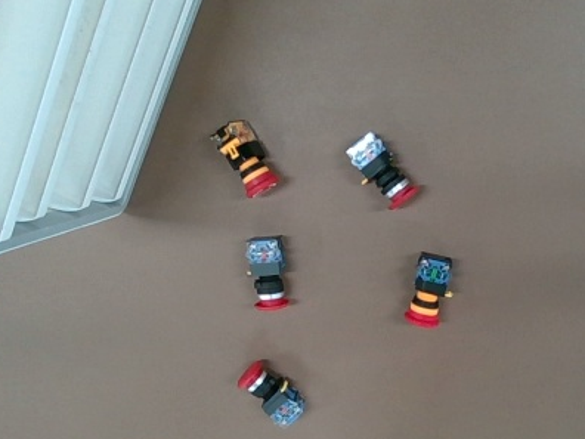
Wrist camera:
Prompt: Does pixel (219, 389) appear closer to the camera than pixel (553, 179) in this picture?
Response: No

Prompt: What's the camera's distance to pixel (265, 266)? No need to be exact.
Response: 62 centimetres

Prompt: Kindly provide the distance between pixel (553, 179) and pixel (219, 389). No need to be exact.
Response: 45 centimetres

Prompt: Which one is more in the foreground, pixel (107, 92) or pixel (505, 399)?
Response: Pixel (107, 92)

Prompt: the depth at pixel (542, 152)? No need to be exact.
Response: 57 centimetres

